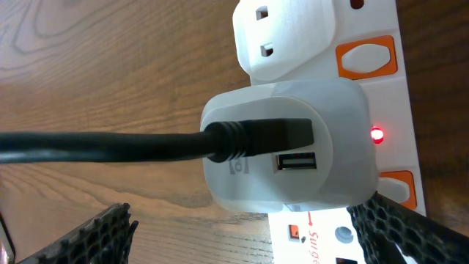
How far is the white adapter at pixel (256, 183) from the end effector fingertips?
0.020 meters
